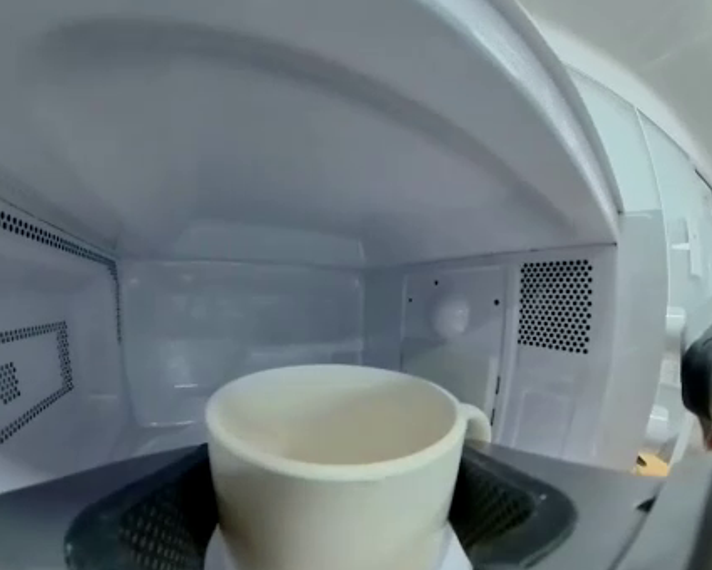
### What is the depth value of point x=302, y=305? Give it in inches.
11.5 in

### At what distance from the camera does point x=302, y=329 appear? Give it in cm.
29.3 cm

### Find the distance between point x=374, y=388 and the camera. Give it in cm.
9.7 cm

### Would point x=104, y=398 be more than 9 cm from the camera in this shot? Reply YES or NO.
YES

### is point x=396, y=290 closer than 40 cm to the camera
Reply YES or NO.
YES

